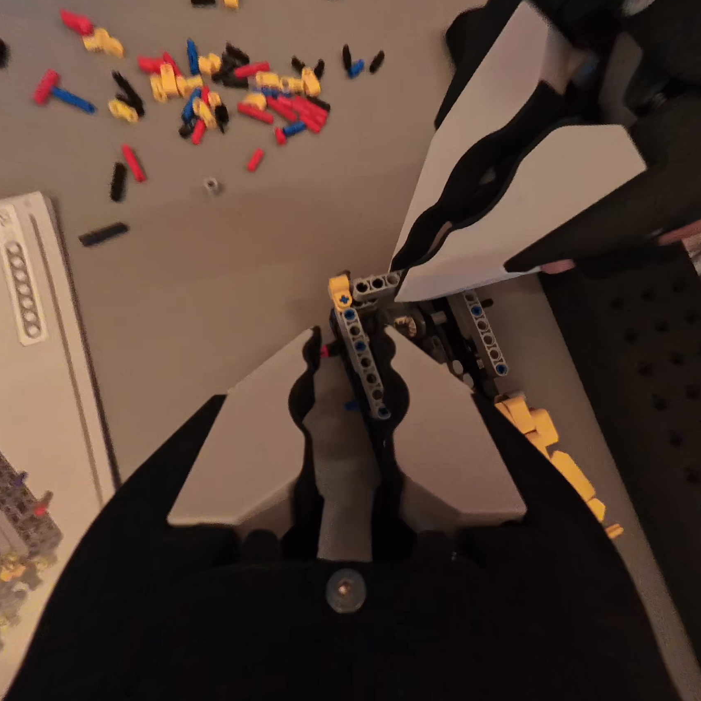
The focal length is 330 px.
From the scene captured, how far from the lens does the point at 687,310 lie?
209mm

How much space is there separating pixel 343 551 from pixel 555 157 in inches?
7.47

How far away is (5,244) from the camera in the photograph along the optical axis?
0.608 feet

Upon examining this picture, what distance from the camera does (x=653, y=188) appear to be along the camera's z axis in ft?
0.26

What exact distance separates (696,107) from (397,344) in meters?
0.09

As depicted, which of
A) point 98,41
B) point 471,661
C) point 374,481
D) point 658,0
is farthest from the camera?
point 98,41

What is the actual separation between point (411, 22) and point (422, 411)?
320 millimetres

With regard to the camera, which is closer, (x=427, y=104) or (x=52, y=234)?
(x=52, y=234)

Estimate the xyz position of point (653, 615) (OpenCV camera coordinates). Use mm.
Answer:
(174, 153, 184)

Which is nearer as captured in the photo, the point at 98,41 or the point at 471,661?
the point at 471,661

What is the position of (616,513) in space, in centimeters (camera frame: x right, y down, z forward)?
(16.1, 9.9, 19.5)

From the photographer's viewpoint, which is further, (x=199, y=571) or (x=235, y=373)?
(x=235, y=373)

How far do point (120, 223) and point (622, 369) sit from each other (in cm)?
30.7

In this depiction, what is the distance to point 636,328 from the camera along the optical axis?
20.3 cm

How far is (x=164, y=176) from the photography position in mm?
209

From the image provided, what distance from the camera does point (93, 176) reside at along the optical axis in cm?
20.3

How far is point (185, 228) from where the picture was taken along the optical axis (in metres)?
0.20

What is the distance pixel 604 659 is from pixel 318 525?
0.15 m

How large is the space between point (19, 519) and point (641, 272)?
0.37 metres

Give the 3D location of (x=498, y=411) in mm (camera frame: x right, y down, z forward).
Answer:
(40, 17, 87)

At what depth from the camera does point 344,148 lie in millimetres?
230

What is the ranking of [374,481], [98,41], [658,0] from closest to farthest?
[658,0]
[374,481]
[98,41]

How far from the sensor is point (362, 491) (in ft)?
0.60
